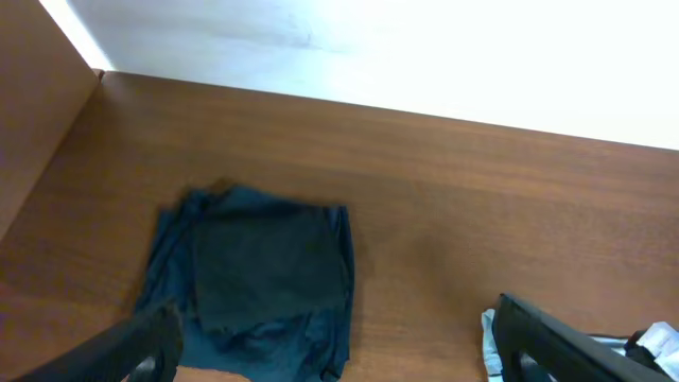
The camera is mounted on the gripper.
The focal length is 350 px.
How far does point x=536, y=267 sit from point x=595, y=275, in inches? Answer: ~4 inches
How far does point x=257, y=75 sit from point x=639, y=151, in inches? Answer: ~29 inches
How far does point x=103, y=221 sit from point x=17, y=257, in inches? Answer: ~5 inches
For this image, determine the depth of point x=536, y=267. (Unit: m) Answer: ~0.53 metres
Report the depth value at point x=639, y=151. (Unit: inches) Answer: ~25 inches
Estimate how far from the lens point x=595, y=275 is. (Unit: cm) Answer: ~53 centimetres
